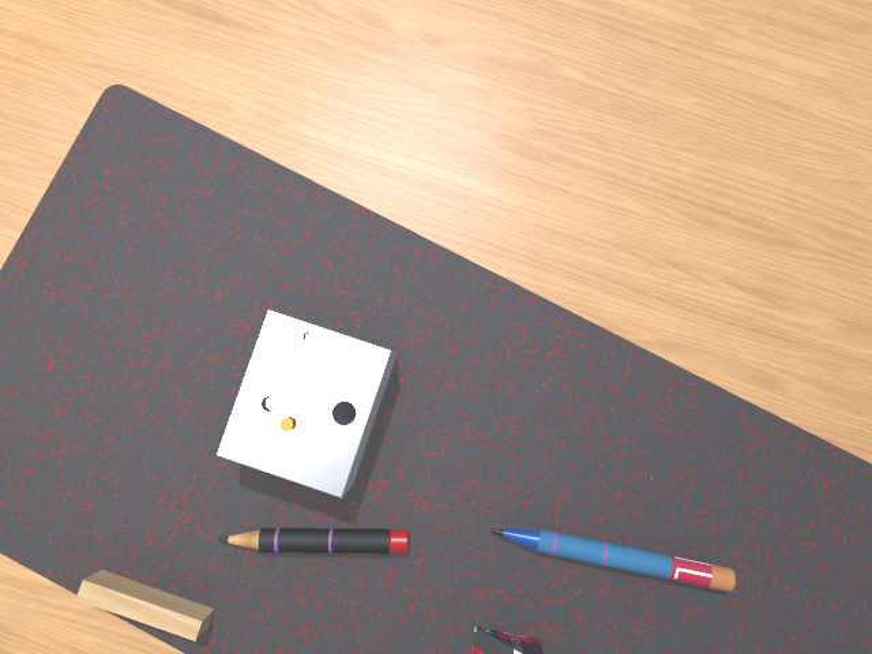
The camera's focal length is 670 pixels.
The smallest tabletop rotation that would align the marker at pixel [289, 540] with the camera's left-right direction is 1 deg.
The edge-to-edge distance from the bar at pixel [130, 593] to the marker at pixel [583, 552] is 18 centimeters.
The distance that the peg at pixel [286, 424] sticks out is 1 centimeter.
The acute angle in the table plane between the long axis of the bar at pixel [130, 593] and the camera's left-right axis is 18 deg.
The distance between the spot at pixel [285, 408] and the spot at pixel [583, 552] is 20 centimeters.
